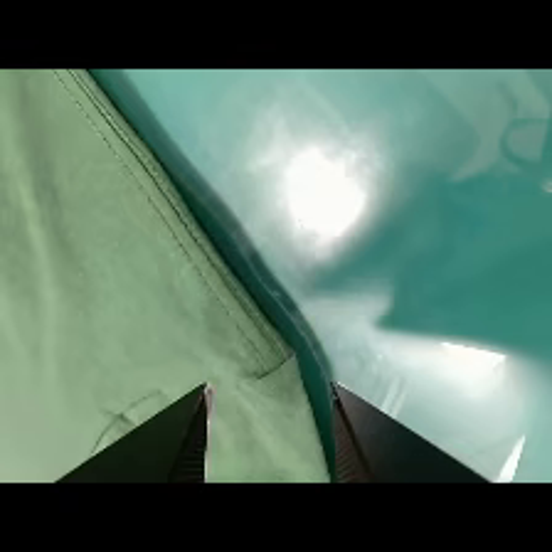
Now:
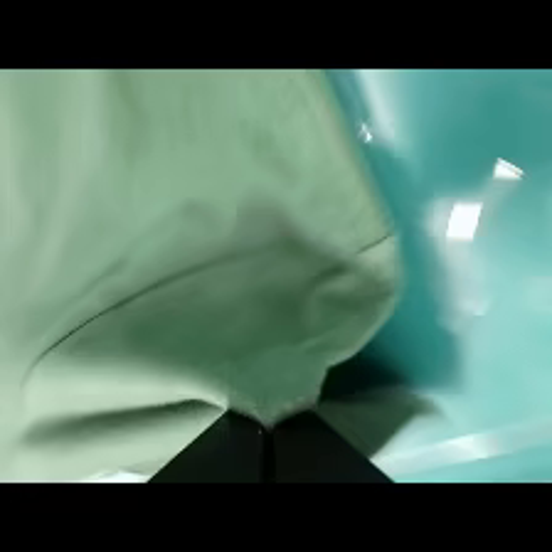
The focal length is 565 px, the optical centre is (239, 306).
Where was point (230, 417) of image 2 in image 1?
on the gripper
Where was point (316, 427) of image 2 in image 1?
on the gripper
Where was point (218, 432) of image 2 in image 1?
on the gripper
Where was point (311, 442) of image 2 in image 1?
on the gripper
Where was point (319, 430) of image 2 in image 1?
on the gripper
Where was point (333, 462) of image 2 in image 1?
on the gripper
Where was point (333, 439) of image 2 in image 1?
on the gripper
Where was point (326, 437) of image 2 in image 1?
on the gripper
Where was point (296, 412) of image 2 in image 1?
on the gripper
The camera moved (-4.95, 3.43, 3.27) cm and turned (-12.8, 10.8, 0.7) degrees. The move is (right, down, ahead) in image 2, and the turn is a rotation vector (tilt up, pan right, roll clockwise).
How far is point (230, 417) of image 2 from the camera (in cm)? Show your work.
In image 1: it moves with the camera, so can't triangulate
Depth by eye ≈ 13.9 cm
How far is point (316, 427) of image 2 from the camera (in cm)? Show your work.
In image 1: it moves with the camera, so can't triangulate
Depth by eye ≈ 13.2 cm
